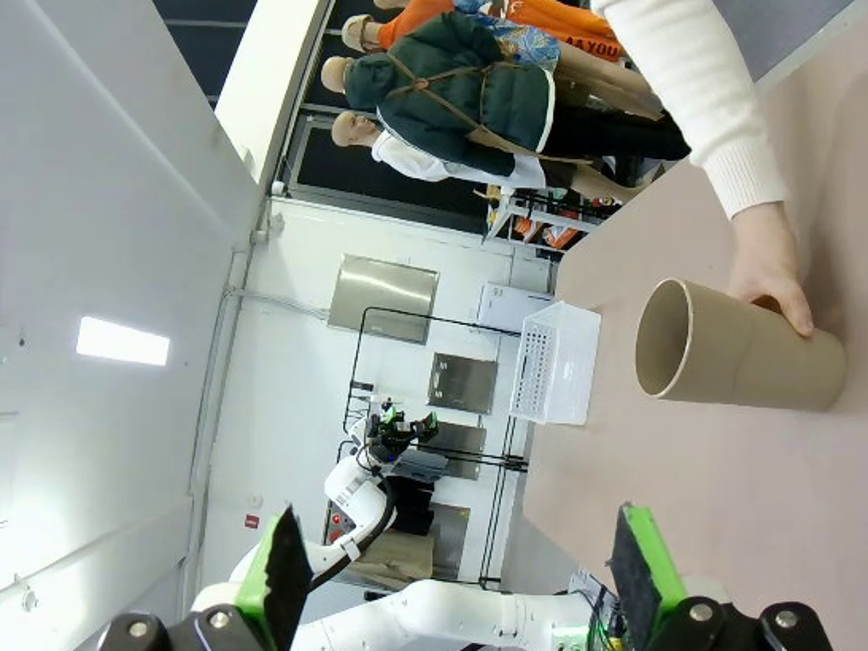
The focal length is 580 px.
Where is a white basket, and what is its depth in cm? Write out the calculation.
Pixel: (557, 350)
Opposite edges: (547, 422), (564, 302)
Size in the image = √((564 − 547)² + (422 − 302)²) = 121 px
Physical size ≈ 20.1 cm
Depth = focal length × physical size / size in the image = 580 × 20.1 / 121 = 96.3 cm
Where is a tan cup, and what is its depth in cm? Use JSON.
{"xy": [709, 347], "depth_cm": 35.4}
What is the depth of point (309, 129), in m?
4.35
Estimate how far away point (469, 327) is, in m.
4.34
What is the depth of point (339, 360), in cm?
420.2
